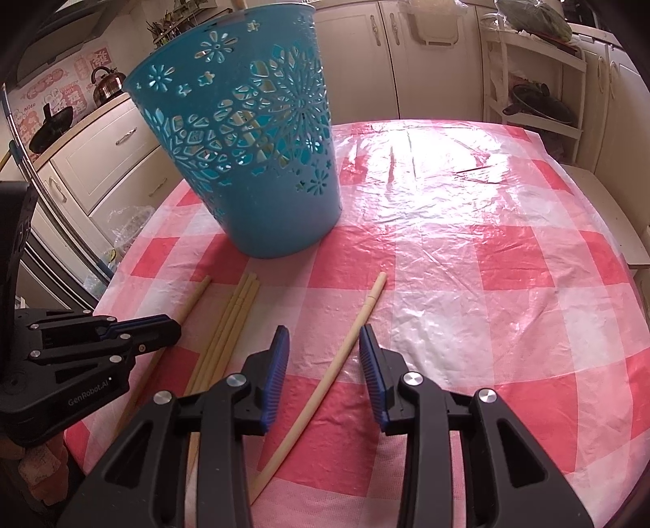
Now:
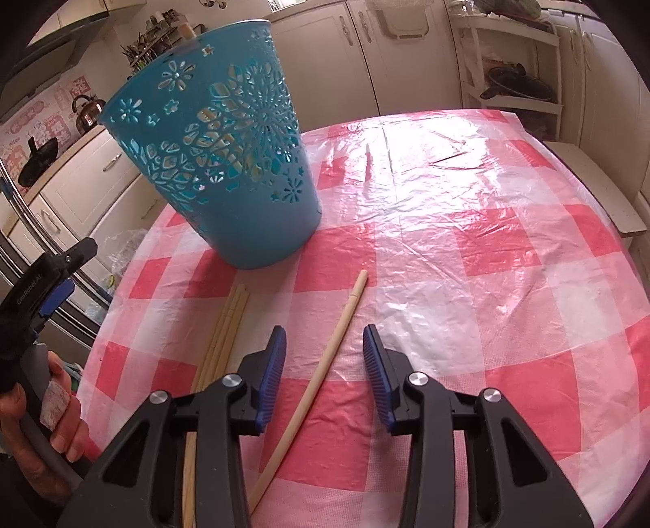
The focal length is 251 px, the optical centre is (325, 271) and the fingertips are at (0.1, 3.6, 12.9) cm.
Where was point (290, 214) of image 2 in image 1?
[311, 206]
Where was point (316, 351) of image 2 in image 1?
[328, 350]
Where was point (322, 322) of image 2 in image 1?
[336, 320]
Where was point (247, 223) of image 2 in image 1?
[267, 211]
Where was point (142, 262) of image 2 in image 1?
[148, 240]
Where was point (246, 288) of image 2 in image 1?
[258, 277]
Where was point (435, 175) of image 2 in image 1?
[458, 185]
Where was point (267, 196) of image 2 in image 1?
[292, 185]
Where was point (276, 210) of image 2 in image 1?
[298, 201]
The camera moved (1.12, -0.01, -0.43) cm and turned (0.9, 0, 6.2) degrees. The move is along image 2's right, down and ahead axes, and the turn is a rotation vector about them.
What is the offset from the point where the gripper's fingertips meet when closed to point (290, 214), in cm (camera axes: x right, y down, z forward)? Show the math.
In image 1: (311, 206)
Lens distortion: too large to triangulate
Estimated depth ≈ 16.7 cm
Right of the camera = (x − centre x) × depth ÷ focal length = (290 − 325) × 16.7 ÷ 251 = -2.3 cm
Down from the camera = (y − centre y) × depth ÷ focal length = (214 − 271) × 16.7 ÷ 251 = -3.8 cm
From the fingertips = (right, down, depth) − fingertips = (-2.3, -3.8, 16.7) − (0.1, 3.6, 12.9) = (-2.4, -7.4, 3.8) cm
Between the fingers? no
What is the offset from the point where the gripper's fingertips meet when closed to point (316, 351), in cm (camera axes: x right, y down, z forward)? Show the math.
In image 1: (328, 350)
Lens distortion: small
With the camera's turn undone = (328, 350) rotated by (-0.9, 0, -6.2) degrees = (337, 354)
Disparity in x = 337 − 316 = 21 px
Pixels from centre = 337 − 325 = 12 px
Depth = (focal length × move right − pixels from centre × move ahead) ÷ disparity = (251 × 1.12 − 12 × (-0.43)) ÷ 21 = (281.12 − (-5.16)) ÷ 21 = 286.28 ÷ 21 = 13.6 cm
Right of the camera ≈ -0.5 cm
Down from the camera ≈ 4.5 cm
From the fingertips = (right, down, depth) − fingertips = (-0.5, 4.5, 13.6) − (0.1, 3.6, 12.9) = (-0.6, 0.9, 0.7) cm
Between the fingers? yes
